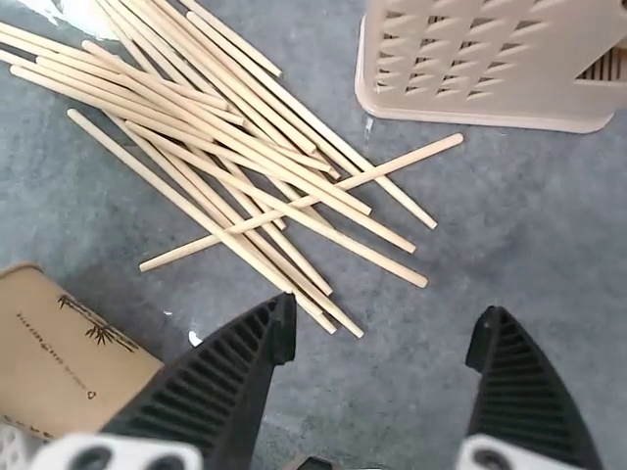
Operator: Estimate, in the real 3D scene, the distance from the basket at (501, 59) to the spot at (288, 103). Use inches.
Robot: About 5 in.
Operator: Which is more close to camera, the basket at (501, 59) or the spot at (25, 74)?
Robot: The basket at (501, 59).
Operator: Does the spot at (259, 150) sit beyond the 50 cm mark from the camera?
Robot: No.
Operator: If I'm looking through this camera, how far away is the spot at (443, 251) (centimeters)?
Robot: About 25 cm.
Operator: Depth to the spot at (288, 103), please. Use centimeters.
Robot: About 26 cm.
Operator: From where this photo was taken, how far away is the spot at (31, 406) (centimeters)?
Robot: About 20 cm.
